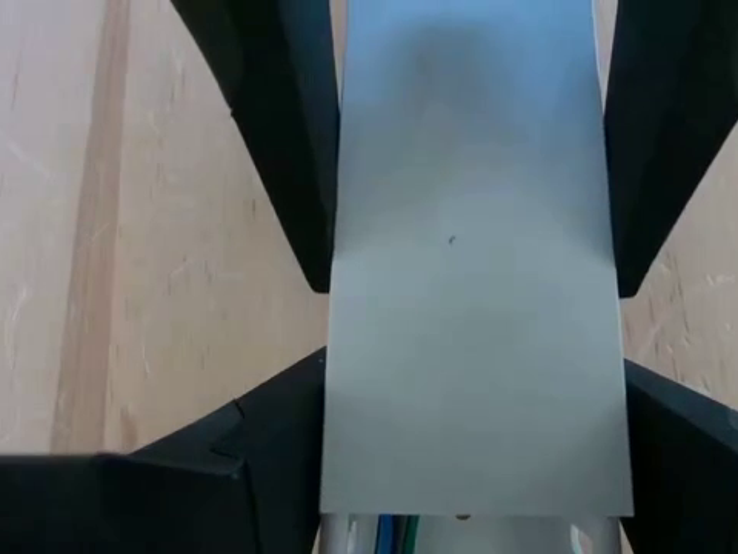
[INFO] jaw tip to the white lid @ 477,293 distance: 0.029m
